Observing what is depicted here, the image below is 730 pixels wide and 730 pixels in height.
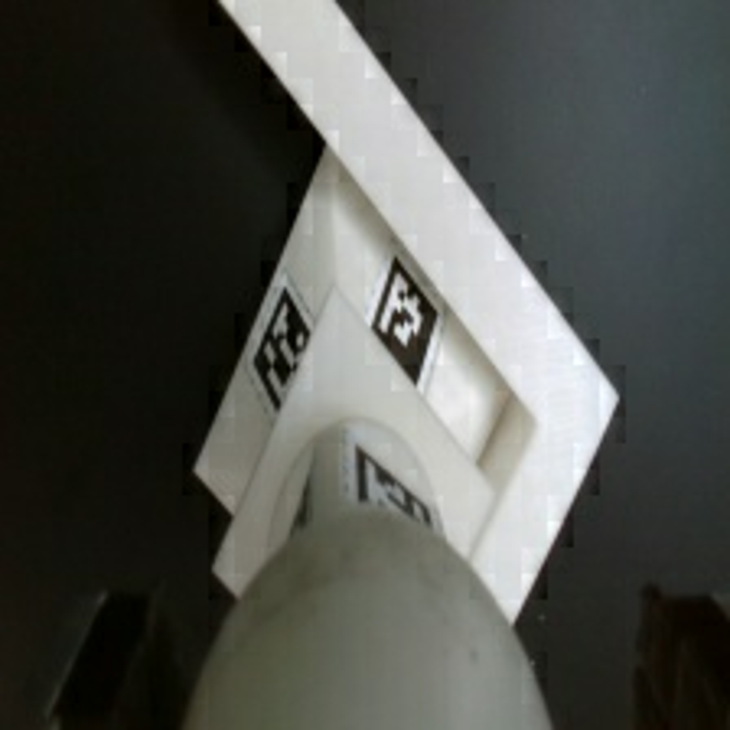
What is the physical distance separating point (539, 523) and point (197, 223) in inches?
5.37

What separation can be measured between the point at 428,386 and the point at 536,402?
36 millimetres

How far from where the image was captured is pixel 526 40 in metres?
0.185

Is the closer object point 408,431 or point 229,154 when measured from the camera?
point 408,431

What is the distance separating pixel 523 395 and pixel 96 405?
0.518 ft

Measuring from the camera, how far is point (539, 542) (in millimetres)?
179

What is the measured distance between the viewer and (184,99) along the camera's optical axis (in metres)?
0.184

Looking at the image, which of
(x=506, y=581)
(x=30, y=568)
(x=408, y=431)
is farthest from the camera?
(x=30, y=568)

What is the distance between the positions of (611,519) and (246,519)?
0.488 ft

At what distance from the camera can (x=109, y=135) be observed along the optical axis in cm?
18.5

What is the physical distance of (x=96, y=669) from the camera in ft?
0.228

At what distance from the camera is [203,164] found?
187mm

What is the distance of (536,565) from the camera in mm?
180

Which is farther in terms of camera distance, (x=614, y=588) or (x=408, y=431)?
(x=614, y=588)

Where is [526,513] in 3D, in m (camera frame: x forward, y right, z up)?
(0.177, 0.054, -0.030)

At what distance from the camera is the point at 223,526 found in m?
0.205

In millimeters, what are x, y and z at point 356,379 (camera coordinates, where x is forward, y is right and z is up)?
(136, -4, -3)

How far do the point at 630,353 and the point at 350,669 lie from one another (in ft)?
0.572

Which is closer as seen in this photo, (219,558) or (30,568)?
(219,558)

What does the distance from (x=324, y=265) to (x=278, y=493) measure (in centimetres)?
5.6

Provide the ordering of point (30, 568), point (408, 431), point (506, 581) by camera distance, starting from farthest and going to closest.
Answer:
point (30, 568), point (506, 581), point (408, 431)

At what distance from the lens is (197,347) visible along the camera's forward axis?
19.5 cm

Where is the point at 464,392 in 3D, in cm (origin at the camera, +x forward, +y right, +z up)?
(18.7, 3.4, -0.7)
